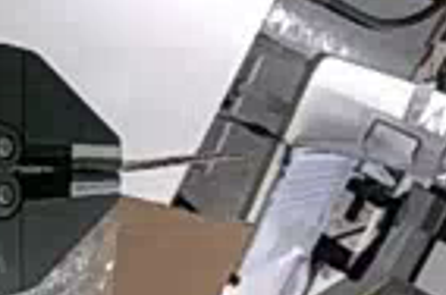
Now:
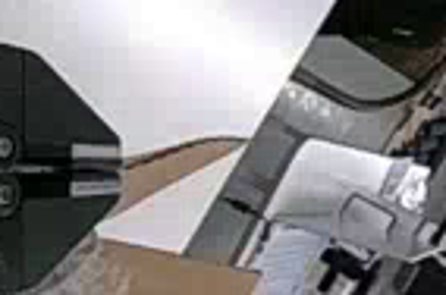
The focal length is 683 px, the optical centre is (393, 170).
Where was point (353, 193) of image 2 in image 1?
[376, 118]
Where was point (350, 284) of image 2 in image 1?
[377, 211]
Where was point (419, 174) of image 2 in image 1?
[443, 102]
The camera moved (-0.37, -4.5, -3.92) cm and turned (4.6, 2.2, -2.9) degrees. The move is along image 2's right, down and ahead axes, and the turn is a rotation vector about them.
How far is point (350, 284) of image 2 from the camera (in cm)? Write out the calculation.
In image 1: (377, 211)
Lens distortion: small
With the camera's turn undone = (377, 211) rotated by (-4.6, -2.2, 2.9) degrees = (347, 265)
Parallax in y = 265 - 284 = -19 px
Pixels from centre = 265 - 170 = 95 px
Depth = (focal length · move down - pixels from centre · move ahead) / parallax = (683 · (-4.5) - 95 · (-3.92)) / (-19) = (-3073.5 - (-372.4)) / (-19) = -2701.1 / (-19) = 142.2 cm
